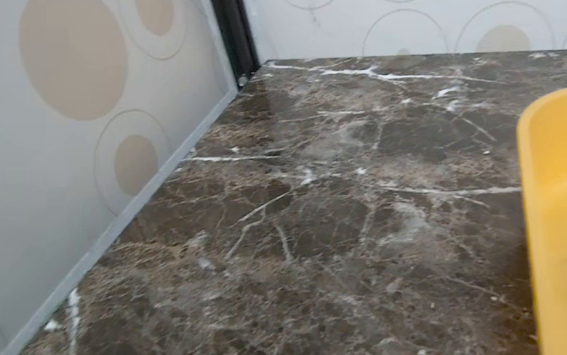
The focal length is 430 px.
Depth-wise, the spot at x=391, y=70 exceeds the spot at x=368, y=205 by 5.9 in.
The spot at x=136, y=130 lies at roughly 17.5 in from the camera.
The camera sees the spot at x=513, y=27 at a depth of 17.6 in.
